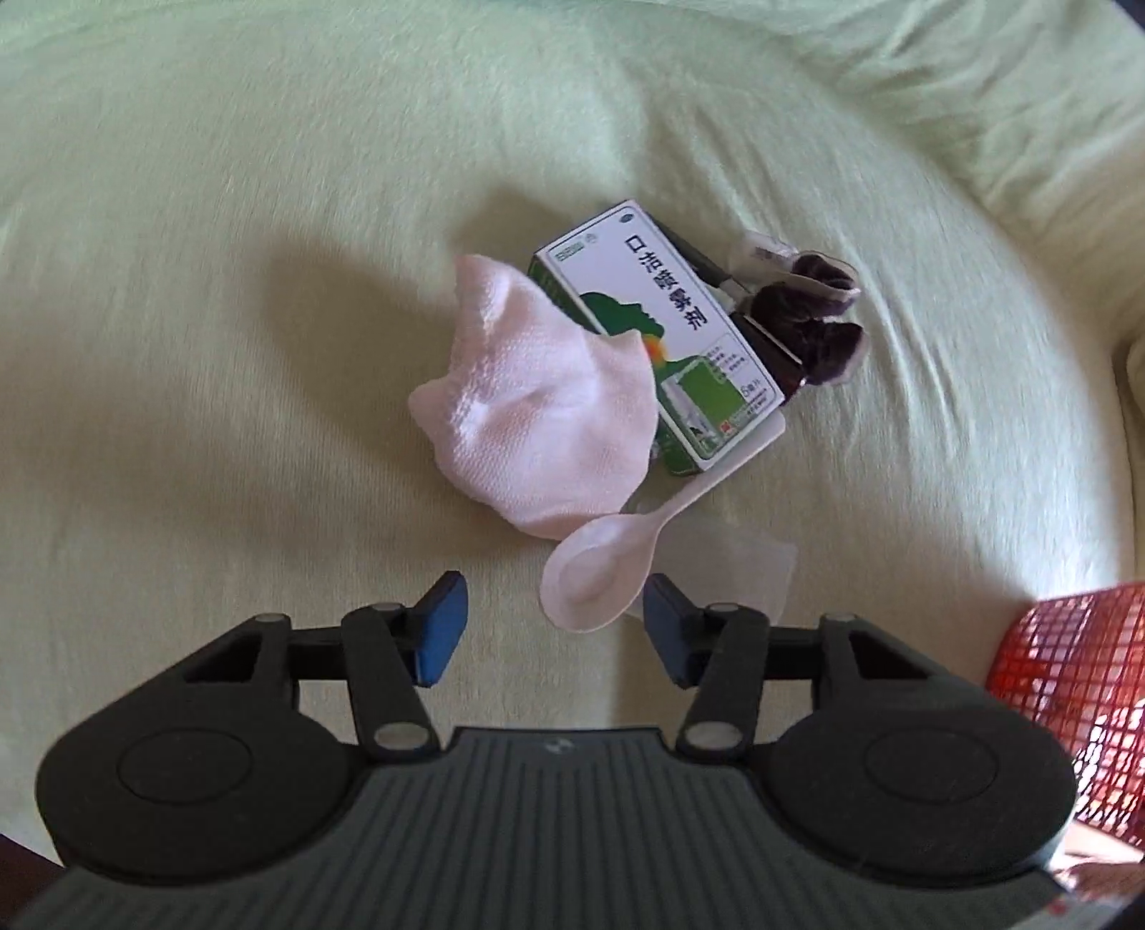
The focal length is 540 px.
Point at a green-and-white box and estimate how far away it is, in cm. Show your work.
Location: (614, 272)
Opposite edges: (579, 227), (735, 443)
Apparent span = √((735 - 579)² + (443 - 227)²) = 266 px
Actual span ≈ 11.0 cm
Depth = focal length × actual span / apparent span = 540 × 11.0 / 266 = 22.3 cm
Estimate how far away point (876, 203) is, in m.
0.299
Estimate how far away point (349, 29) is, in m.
0.224
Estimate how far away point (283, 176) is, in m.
0.197
